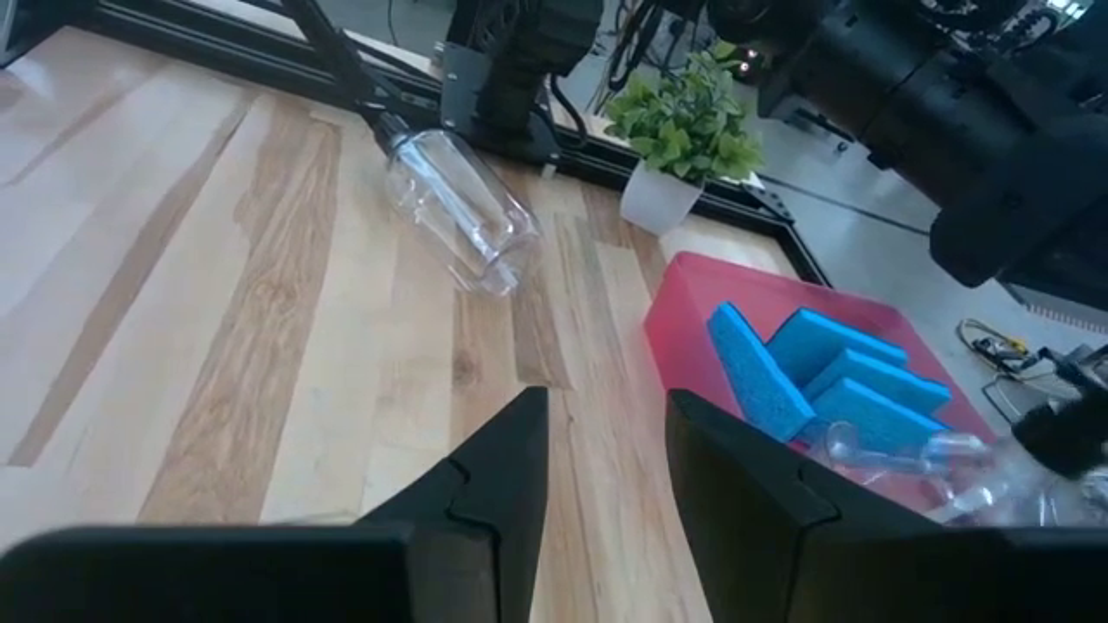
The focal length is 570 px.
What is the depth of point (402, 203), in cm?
44.2
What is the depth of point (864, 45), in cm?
25.6
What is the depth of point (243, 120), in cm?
45.8
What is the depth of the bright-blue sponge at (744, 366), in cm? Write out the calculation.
Actual size ≈ 10.2 cm
Edges: (709, 320), (796, 435)
Size in the image = √((796 − 709)² + (435 − 320)²) = 144 px
Depth = focal length × actual size / size in the image = 570 × 10.2 / 144 = 40.4 cm
